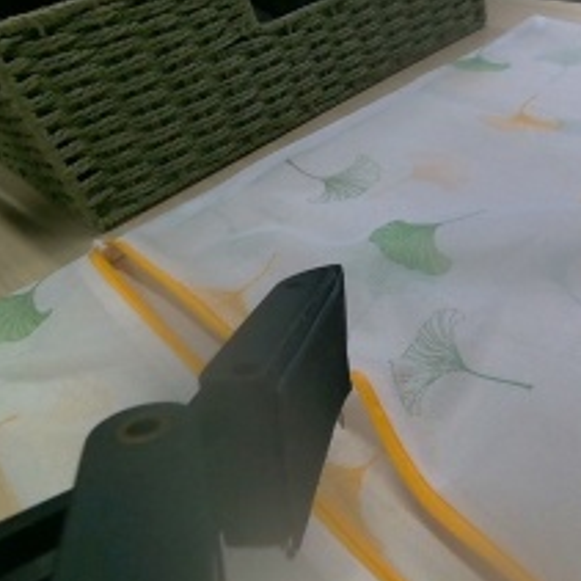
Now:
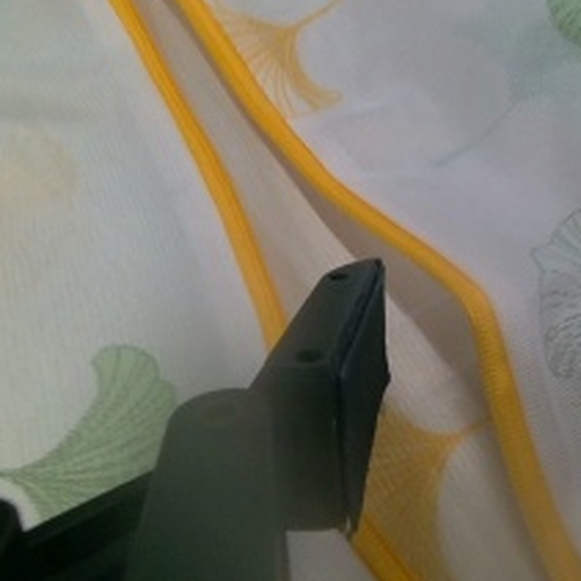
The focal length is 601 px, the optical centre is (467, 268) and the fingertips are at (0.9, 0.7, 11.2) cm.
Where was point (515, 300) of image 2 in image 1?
[382, 382]
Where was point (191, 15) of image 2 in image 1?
[177, 295]
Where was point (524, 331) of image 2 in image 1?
[389, 396]
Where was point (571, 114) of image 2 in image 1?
[401, 296]
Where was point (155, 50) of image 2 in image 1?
[157, 319]
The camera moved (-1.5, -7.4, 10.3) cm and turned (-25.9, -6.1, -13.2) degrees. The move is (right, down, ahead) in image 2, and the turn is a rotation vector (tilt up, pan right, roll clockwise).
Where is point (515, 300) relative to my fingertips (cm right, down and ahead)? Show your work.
In image 1: (382, 382)
Lens distortion: small
With the camera's turn undone = (382, 382) rotated by (25.9, 6.1, 13.2) degrees = (454, 92)
Parallax in y = 92 - 300 = -208 px
Pixels from centre = 92 - 268 = -176 px
Depth = (focal length * move down - pixels from centre * move ahead) / parallax = (601 * (-7.4) - (-176) * 10.3) / (-208) = (-4447.4 - (-1812.8)) / (-208) = -2634.6 / (-208) = 12.7 cm
Right of the camera = (x - centre x) * depth / focal length = (515 - 467) * 12.7 / 601 = 1.0 cm
Down from the camera = (y - centre y) * depth / focal length = (300 - 268) * 12.7 / 601 = 0.7 cm
Offset = (right, down, depth) - fingertips = (1.0, 0.7, 12.7) - (0.9, 0.7, 11.2) = (0.1, 0.0, 1.5) cm
Would closing now pinch that exact spot? maybe
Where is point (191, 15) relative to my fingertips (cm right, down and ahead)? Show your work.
In image 1: (177, 295)
Lens distortion: small
With the camera's turn undone = (177, 295) rotated by (25.9, 6.1, 13.2) degrees = (260, -51)
Parallax in x = 260 - 191 = 69 px
Pixels from centre = 260 - 467 = -207 px
Depth = (focal length * move right - pixels from centre * move ahead) / parallax = (601 * (-1.5) - (-207) * 10.3) / 69 = (-901.5 - (-2132.1)) / 69 = 1230.6 / 69 = 17.8 cm
Right of the camera = (x - centre x) * depth / focal length = (191 - 467) * 17.8 / 601 = -8.2 cm
Down from the camera = (y - centre y) * depth / focal length = (15 - 268) * 17.8 / 601 = -7.5 cm
Offset = (right, down, depth) - fingertips = (-8.2, -7.5, 17.8) - (0.9, 0.7, 11.2) = (-9.1, -8.2, 6.6) cm
Would closing now pinch that exact spot? no
